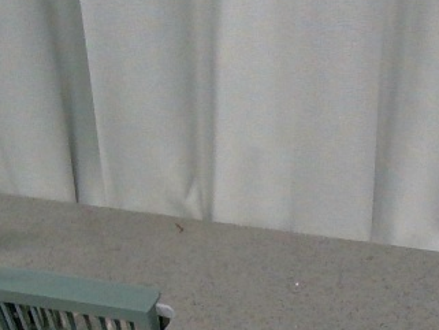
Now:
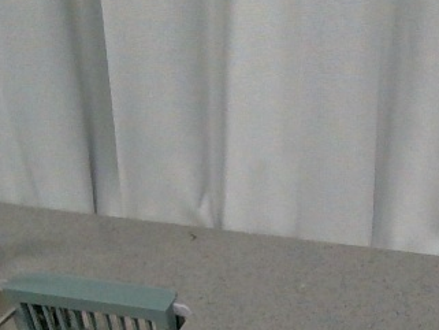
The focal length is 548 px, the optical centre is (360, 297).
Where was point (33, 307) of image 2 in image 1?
[6, 305]
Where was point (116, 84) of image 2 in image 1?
[95, 63]
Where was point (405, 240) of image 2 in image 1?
[407, 234]
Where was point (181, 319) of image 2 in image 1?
[165, 321]
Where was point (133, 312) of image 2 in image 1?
[113, 313]
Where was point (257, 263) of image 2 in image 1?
[248, 259]
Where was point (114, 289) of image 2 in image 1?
[92, 287]
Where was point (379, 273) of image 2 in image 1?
[378, 271]
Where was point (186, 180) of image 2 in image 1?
[173, 168]
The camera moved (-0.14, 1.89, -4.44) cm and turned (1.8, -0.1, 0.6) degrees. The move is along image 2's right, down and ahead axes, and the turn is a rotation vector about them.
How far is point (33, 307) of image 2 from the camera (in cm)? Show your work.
Match in image 1: (6, 305)
Lens distortion: too large to triangulate
Estimated depth ≈ 62.5 cm
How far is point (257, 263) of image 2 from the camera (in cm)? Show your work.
Match in image 1: (248, 259)
Lens distortion: small
Without the rotation = (248, 259) rotated by (-1.8, 0.1, -0.6) degrees = (249, 277)
Disparity in y = 277 − 263 = 14 px
Pixels from centre = 277 − 297 = -20 px
Depth = (focal length × move down − pixels from centre × move ahead) ÷ disparity = (548 × 1.89 − (-20) × (-4.44)) ÷ 14 = (1035.72 − 88.8) ÷ 14 = 946.92 ÷ 14 = 67.6 cm
